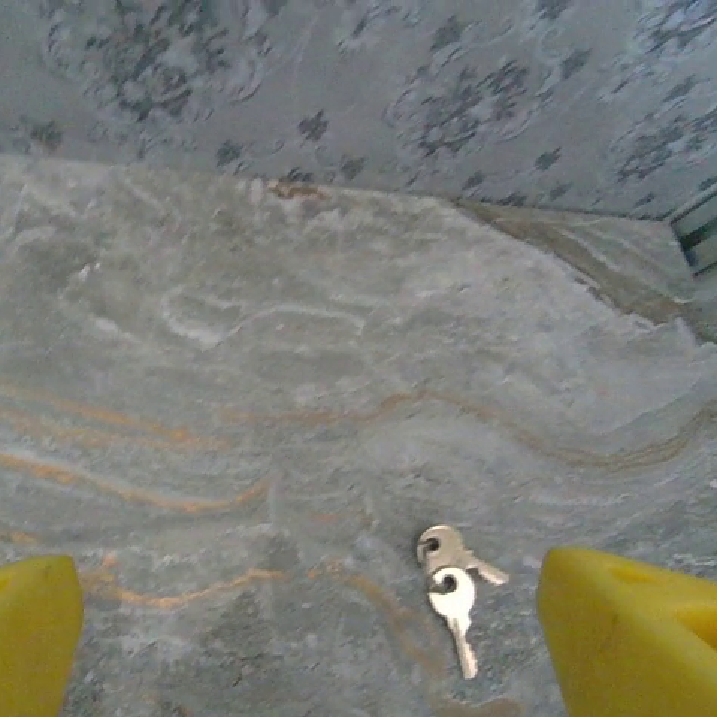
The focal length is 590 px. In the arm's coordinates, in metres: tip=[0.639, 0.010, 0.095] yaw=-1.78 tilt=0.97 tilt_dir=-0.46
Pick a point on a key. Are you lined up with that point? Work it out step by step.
Key: at (453, 586)
Spot straight below the gripper: (217, 613)
Error right in the image ≈ 0.072 m
Error up in the image ≈ 0.009 m
Image right, in the arm's axes = (cos(yaw), sin(yaw)) = (cos(-1.78), sin(-1.78)) = (-0.208, -0.978)
Image up, in the arm's axes = (-sin(yaw), cos(yaw)) = (0.978, -0.208)
Move = error right × image right + error up × image up = 0.072 × (-0.208, -0.978) + 0.009 × (0.978, -0.208) = (-0.006, -0.072) m
Target = tip + move = (0.639, 0.010) + (-0.006, -0.072) = (0.633, -0.062) m
Distance to move = √((-0.006)² + (-0.072)²) = 0.072 m
Lined up (within 0.02 m)? 0.072 ≥ 0.02, so no
